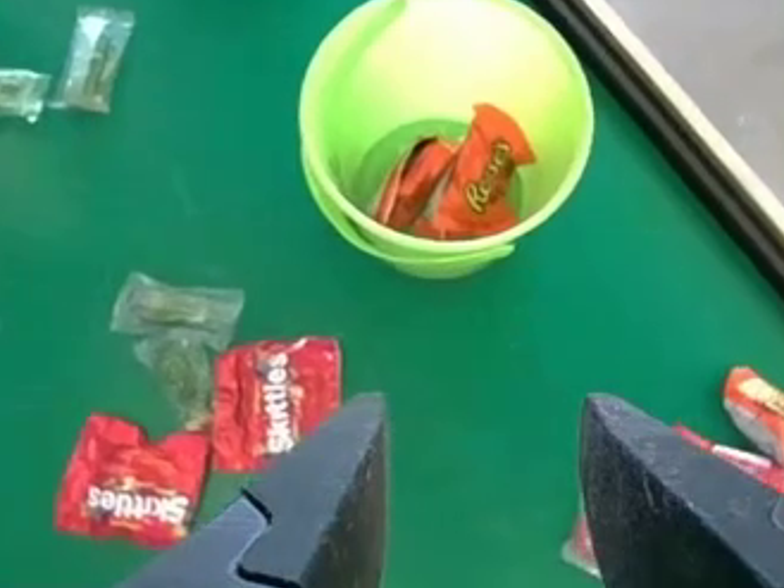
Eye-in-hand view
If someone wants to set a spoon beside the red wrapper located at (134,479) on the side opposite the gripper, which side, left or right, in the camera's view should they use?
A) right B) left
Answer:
B) left
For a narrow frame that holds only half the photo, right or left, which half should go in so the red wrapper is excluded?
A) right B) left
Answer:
A) right
